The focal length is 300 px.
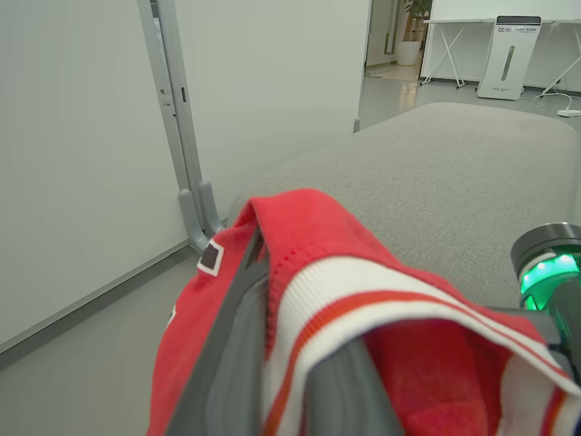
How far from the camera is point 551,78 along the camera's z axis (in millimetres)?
2955

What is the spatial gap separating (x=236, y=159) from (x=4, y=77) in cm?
57.5

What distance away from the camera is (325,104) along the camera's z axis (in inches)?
47.95

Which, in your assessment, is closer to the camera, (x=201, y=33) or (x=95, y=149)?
(x=95, y=149)

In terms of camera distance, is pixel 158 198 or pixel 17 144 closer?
pixel 17 144

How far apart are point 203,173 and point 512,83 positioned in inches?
132.92

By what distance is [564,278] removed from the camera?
143 millimetres

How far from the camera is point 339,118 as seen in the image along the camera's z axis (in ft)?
4.392

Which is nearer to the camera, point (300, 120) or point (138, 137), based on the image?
point (138, 137)

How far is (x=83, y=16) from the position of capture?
50.6 cm

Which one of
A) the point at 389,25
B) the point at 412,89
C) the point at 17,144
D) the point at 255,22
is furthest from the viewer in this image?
the point at 389,25

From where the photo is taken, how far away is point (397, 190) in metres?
0.520

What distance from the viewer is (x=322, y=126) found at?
4.116 ft

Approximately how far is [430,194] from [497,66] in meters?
3.302

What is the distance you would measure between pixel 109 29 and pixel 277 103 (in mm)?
545

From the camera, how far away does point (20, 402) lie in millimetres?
544

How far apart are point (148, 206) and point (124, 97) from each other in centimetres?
26.7

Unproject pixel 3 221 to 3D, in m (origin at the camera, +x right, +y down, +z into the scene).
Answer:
(-0.532, 0.007, 0.508)

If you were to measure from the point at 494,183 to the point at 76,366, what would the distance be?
0.916 metres

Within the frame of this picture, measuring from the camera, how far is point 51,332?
682mm

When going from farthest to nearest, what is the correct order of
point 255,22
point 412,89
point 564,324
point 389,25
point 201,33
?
point 389,25, point 412,89, point 255,22, point 201,33, point 564,324

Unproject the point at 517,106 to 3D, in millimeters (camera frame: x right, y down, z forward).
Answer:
(2100, -1036, 2766)

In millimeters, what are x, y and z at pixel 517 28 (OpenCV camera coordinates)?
(2064, -1722, 2646)
